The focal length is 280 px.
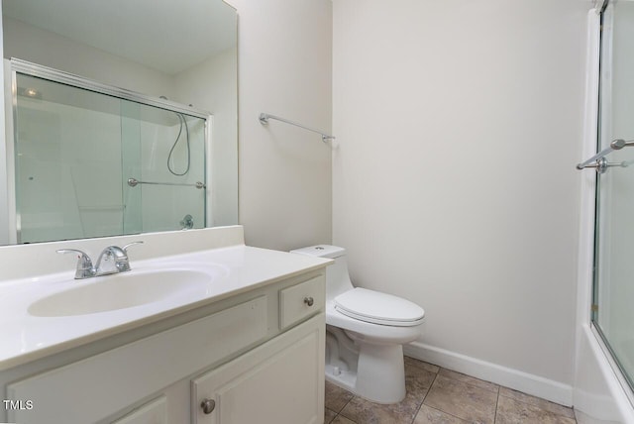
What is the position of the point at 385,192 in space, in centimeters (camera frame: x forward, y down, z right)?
(181, -12, 44)

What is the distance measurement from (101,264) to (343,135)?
1.57m

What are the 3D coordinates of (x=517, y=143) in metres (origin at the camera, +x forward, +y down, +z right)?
(1.42, -0.35, 1.02)

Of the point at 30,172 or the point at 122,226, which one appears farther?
the point at 122,226

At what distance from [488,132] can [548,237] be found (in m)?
0.60

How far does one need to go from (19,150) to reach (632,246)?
6.58ft

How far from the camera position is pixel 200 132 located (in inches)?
50.2

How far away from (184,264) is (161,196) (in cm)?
32

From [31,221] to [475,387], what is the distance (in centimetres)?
201

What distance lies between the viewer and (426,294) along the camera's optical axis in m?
1.70

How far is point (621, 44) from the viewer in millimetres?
1094

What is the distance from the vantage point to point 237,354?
0.76m

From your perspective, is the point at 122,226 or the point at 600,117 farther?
the point at 600,117

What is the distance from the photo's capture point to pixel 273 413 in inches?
34.0

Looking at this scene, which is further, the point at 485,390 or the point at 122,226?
the point at 485,390

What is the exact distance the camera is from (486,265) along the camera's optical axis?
4.99 ft

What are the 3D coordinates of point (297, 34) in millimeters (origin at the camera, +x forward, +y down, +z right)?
(1703, -1077, -117)

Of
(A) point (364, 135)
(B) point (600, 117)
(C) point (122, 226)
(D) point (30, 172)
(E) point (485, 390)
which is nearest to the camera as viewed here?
(D) point (30, 172)

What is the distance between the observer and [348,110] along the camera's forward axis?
196cm

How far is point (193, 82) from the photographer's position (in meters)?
1.23

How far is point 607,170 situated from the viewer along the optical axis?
45.5 inches

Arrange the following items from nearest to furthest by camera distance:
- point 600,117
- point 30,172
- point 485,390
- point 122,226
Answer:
point 30,172, point 122,226, point 600,117, point 485,390

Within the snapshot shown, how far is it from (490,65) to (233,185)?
4.82ft
